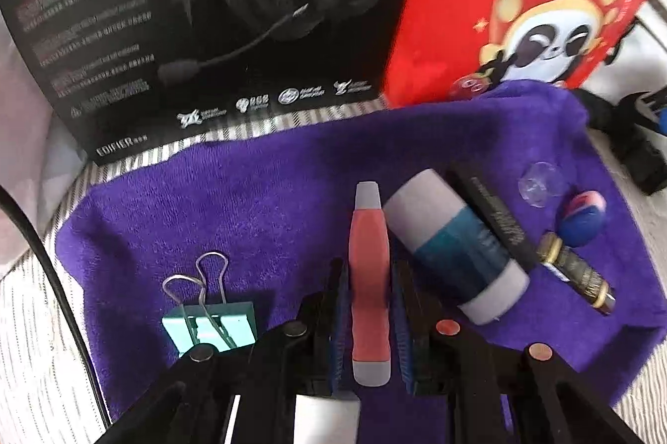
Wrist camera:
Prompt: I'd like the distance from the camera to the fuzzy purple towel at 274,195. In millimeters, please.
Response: ~150 millimeters

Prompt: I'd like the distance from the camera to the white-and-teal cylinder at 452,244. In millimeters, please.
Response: ~131 millimeters

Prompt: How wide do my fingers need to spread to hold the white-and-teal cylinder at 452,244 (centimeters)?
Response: ~3.6 centimeters

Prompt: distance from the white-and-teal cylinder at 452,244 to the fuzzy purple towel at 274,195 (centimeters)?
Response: ~9.0 centimeters

